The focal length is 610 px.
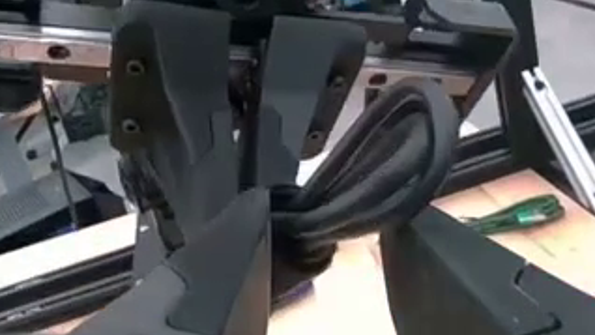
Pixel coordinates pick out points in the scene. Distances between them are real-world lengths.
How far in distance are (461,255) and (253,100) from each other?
0.103 metres

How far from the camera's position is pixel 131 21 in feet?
0.492

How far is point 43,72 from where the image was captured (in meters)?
0.183

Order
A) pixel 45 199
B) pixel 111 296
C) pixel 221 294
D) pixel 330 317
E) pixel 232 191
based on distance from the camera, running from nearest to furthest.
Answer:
pixel 221 294 < pixel 232 191 < pixel 330 317 < pixel 111 296 < pixel 45 199

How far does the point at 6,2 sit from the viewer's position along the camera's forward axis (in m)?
0.166

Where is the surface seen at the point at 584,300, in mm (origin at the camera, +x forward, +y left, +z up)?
(67, -31, -14)

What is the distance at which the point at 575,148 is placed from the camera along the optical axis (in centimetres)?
57.6

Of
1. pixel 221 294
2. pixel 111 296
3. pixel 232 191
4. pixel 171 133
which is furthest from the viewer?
pixel 111 296

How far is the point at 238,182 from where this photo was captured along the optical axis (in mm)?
149

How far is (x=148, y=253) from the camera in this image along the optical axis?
63.2cm

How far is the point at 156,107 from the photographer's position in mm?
169

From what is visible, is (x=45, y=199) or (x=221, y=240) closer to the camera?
(x=221, y=240)

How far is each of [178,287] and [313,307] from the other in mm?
481

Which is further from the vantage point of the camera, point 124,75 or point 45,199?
point 45,199

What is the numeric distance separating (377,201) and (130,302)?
0.154 feet

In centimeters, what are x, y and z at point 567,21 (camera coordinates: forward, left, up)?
(340.8, -152.2, 82.7)

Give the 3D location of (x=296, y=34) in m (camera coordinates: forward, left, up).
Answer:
(0.163, 0.000, 0.036)

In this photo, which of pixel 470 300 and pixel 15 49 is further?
pixel 15 49

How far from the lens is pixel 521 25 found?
1.888 ft

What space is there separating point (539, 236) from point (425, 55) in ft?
1.297

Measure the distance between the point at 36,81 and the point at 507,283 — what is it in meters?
0.166

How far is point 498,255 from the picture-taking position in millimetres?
78

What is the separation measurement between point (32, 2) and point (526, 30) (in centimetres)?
51.4
